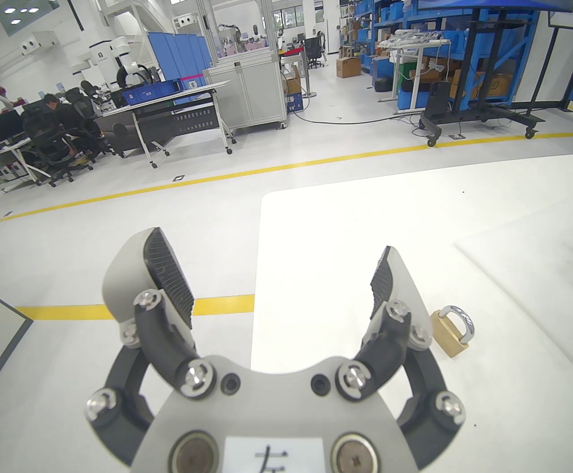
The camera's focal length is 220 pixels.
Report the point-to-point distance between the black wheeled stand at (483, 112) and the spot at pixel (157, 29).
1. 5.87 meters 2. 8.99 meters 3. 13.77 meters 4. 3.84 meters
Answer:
1.
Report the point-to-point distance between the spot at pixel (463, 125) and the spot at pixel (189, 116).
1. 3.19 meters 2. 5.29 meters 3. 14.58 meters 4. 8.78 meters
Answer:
1.
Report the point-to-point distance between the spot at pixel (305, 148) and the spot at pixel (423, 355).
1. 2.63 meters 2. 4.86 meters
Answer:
1.
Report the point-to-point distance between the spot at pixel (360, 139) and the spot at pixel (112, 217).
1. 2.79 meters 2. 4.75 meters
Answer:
1.
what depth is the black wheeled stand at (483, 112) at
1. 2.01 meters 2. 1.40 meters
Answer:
1.
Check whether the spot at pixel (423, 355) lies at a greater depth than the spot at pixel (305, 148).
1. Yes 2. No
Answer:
2.
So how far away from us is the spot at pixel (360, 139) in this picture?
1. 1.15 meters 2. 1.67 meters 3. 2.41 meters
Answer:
3.
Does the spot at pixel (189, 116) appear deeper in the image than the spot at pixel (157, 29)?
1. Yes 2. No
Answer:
2.
